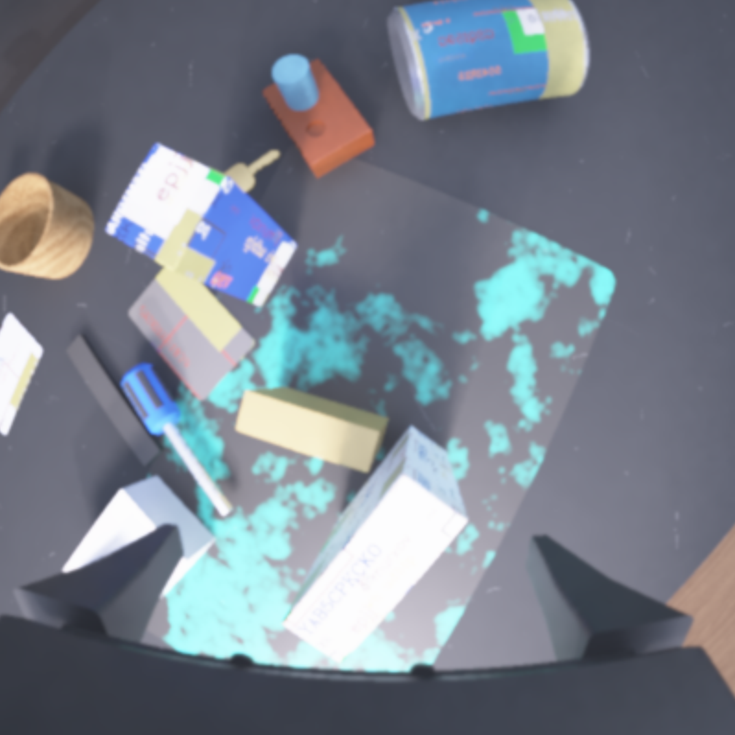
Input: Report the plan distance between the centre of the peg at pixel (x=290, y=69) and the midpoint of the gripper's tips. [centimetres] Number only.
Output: 23
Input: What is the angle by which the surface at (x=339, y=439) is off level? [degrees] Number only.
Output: 0
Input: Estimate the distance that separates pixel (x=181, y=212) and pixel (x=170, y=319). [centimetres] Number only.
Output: 14
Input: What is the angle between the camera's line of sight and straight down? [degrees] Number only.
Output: 6
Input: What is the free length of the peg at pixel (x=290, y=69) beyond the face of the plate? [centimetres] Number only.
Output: 3
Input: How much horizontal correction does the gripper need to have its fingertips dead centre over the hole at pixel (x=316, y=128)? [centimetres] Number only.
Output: 21
